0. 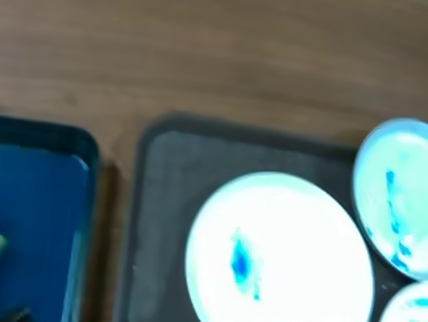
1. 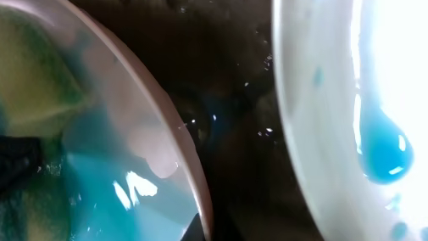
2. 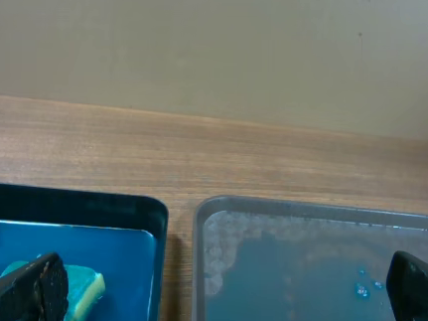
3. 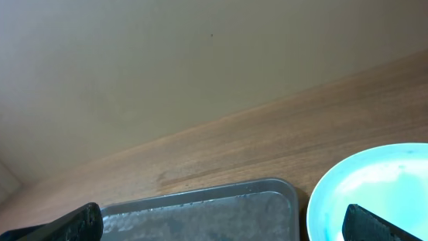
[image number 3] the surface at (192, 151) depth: 56.5cm
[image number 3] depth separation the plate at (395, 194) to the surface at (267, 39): 28.0cm
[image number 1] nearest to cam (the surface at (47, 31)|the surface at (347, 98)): the surface at (347, 98)
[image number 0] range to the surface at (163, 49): 47.6cm
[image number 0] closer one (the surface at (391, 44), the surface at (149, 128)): the surface at (149, 128)
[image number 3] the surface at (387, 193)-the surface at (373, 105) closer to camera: the surface at (387, 193)
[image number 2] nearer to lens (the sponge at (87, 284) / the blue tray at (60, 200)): the sponge
